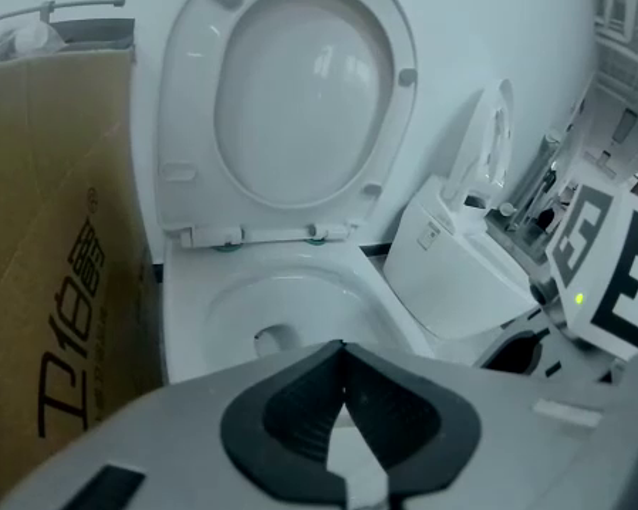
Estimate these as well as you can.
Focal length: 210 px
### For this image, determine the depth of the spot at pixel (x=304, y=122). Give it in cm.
26.6cm

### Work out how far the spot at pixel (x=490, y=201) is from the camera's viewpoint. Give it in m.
0.834m

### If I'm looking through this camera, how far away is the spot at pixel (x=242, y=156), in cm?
26.4cm

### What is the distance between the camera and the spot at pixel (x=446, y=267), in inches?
29.1in

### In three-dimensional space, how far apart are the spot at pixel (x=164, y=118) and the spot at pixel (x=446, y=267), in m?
0.885m

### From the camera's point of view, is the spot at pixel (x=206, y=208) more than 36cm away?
No

